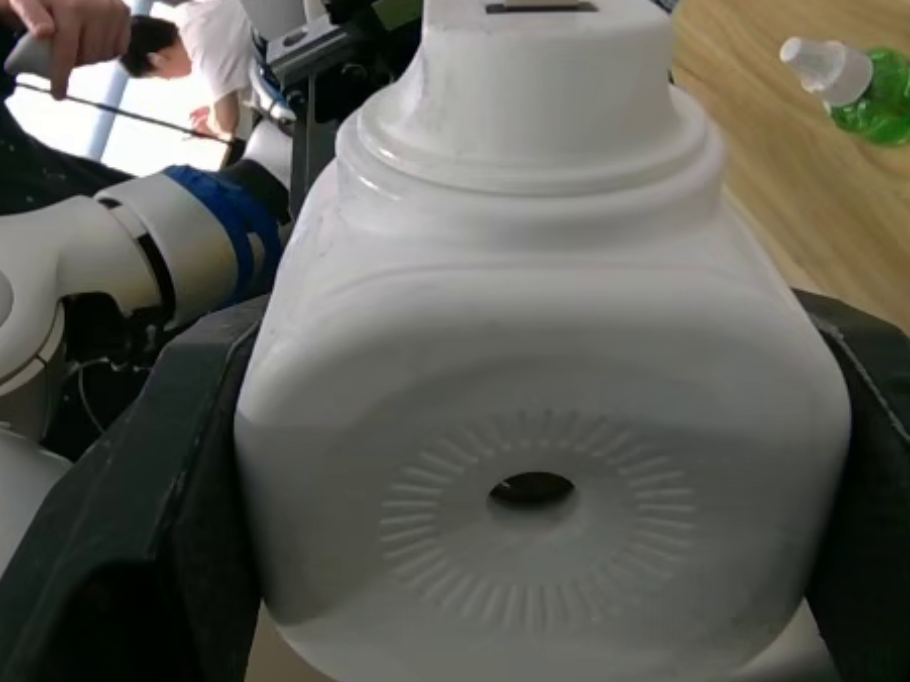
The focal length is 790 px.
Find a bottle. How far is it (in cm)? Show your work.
Position in the image: (878, 93)
Endpoints: (836, 123), (873, 49)
Span in pixels = √((873 − 836)² + (123 − 49)²) = 83 px
Physical span ≈ 4.2 cm
Distance from the camera = focal length × physical span ÷ span in pixels = 790 × 4.2 ÷ 83 = 40.0 cm
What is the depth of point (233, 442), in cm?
7.1
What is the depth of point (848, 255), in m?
0.433
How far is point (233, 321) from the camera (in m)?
0.086
